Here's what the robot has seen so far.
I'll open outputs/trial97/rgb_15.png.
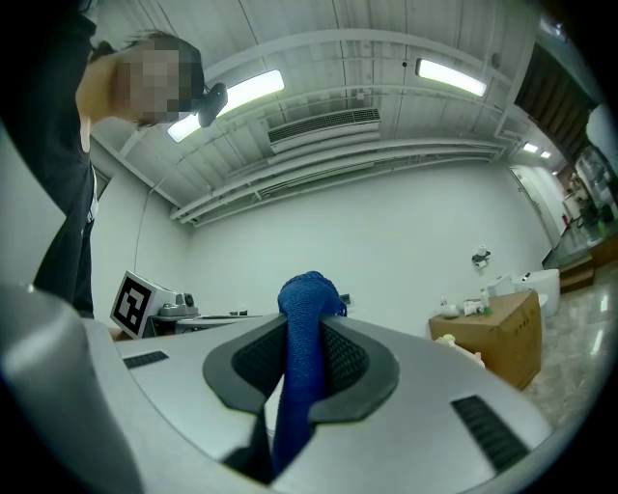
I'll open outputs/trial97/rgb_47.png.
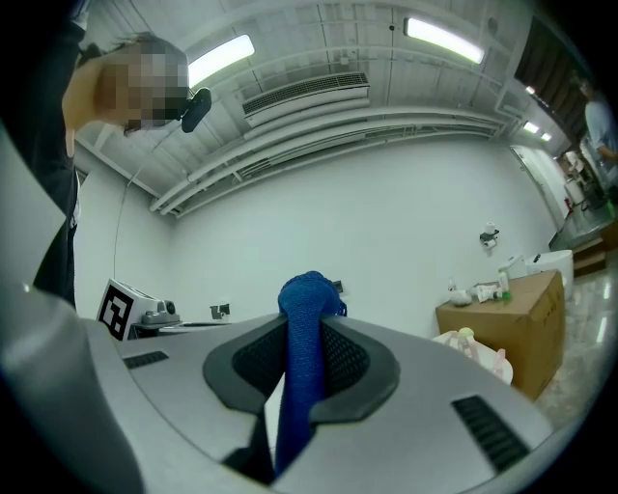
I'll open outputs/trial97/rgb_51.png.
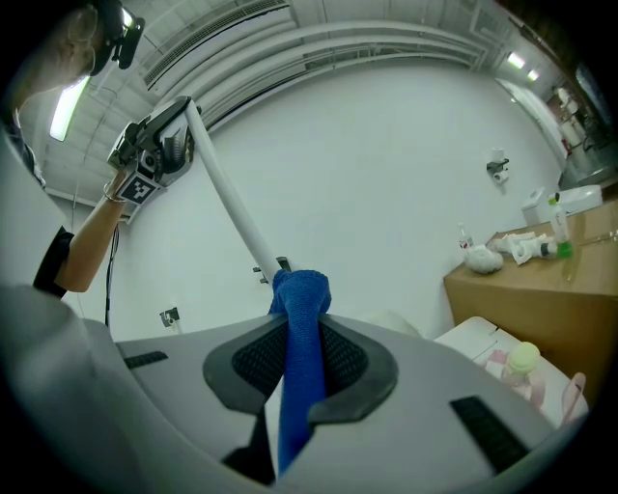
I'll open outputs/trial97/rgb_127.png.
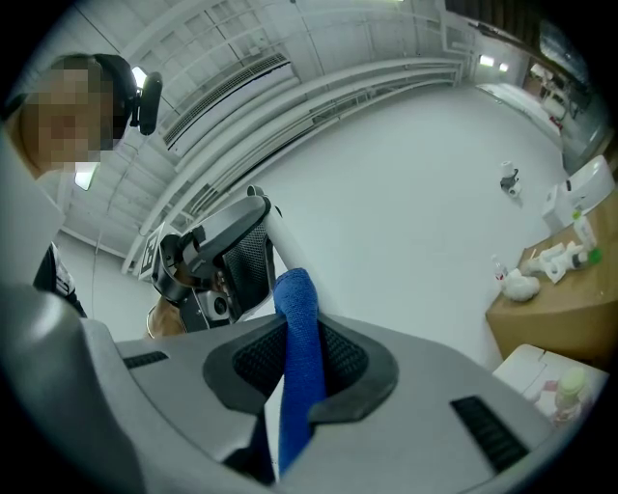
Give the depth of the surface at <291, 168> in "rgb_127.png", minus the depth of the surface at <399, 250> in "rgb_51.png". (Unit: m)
0.59 m
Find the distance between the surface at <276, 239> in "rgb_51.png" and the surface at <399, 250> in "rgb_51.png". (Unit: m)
Roughly 0.68 m
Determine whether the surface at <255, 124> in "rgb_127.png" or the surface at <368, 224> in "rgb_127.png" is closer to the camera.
The surface at <368, 224> in "rgb_127.png"
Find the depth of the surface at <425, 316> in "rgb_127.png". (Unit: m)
Roughly 0.54 m
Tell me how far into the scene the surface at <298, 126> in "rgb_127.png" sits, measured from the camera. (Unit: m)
Roughly 1.24 m
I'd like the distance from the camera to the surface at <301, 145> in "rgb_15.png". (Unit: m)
Roughly 1.51 m
